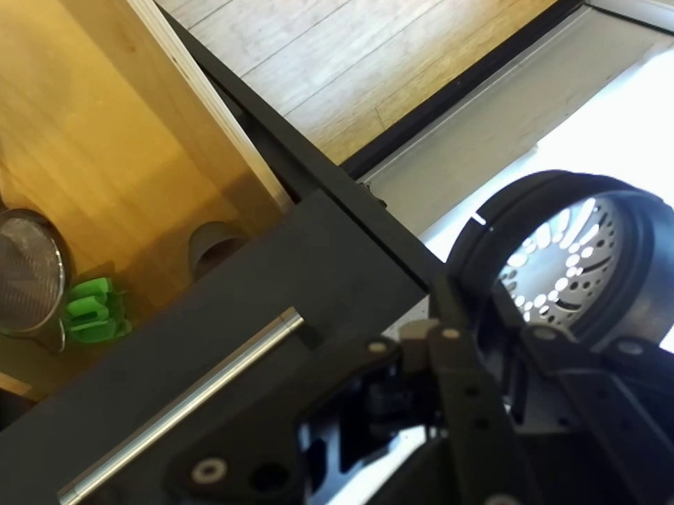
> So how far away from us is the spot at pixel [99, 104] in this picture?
approximately 418 millimeters
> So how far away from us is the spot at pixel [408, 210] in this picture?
approximately 1363 millimeters
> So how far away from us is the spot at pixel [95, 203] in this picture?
approximately 463 millimeters
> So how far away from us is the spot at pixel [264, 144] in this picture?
approximately 505 millimeters
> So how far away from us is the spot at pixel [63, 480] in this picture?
approximately 361 millimeters
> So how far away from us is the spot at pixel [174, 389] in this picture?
approximately 368 millimeters
